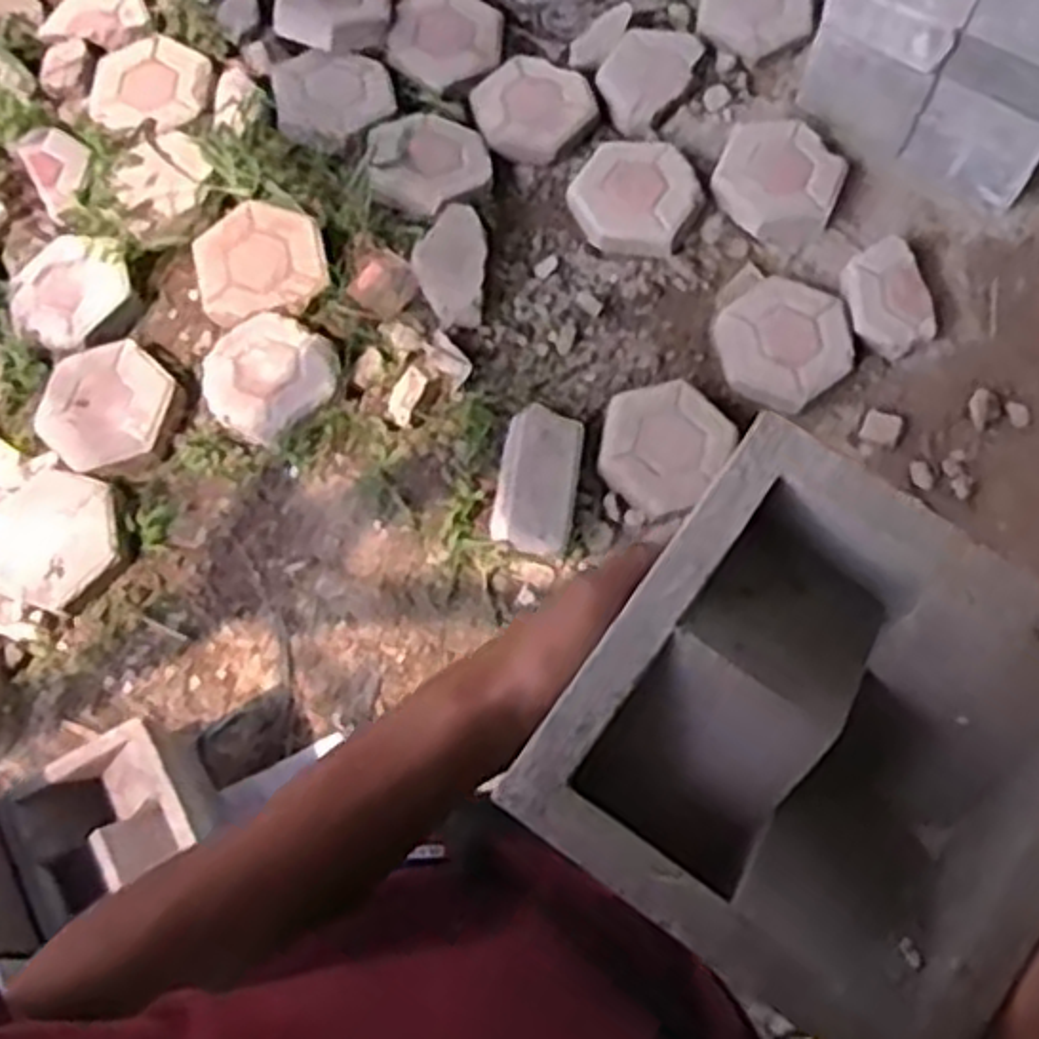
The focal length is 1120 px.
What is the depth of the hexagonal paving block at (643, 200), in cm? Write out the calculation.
Edges: (566, 200), (704, 200)
Real size ~ 23.1 cm
Size in the image = 704 - 566 = 138 px
Depth = focal length * real size / size in the image = 1120 * 23.1 / 138 = 187.5 cm
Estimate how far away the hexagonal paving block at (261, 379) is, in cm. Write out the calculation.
Edges: (217, 422), (324, 336)
Real size ~ 20.9 cm
Size in the image = sqrt((324 - 217)**2 + (422 - 336)**2) = 137 px
Depth = focal length * real size / size in the image = 1120 * 20.9 / 137 = 170.9 cm
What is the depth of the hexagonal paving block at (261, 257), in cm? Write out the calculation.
Edges: (194, 272), (324, 247)
Real size ~ 20.7 cm
Size in the image = sqrt((324 - 194)**2 + (272 - 247)**2) = 132 px
Depth = focal length * real size / size in the image = 1120 * 20.7 / 132 = 175.6 cm
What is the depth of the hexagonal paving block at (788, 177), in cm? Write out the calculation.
Edges: (804, 122), (753, 237)
Real size ~ 20.9 cm
Size in the image = sqrt((804 - 753)**2 + (237 - 122)**2) = 126 px
Depth = focal length * real size / size in the image = 1120 * 20.9 / 126 = 185.8 cm
